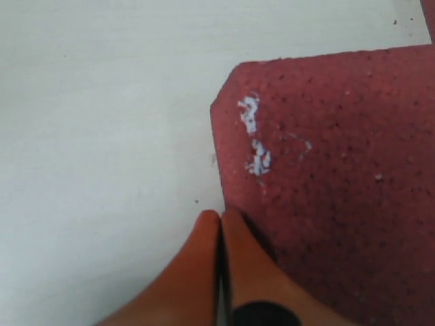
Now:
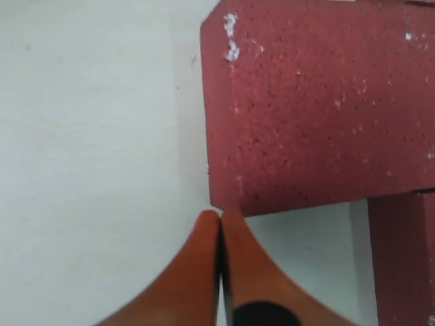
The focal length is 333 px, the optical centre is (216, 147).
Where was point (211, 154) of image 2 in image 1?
hidden
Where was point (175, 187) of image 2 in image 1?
out of view
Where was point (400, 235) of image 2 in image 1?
out of view
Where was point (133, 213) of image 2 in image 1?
out of view
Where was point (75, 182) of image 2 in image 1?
out of view
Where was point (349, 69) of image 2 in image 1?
out of view
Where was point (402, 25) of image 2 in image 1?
out of view
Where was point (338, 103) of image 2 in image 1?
out of view
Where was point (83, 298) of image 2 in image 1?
out of view
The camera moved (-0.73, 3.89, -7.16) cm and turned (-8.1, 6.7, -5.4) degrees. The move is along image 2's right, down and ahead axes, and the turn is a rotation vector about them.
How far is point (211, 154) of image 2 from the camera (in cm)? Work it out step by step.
In image 1: hidden, so can't triangulate
Estimated depth ≈ 20.9 cm
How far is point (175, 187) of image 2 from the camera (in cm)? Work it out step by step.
In image 1: out of view, so can't triangulate
Estimated depth ≈ 21.1 cm
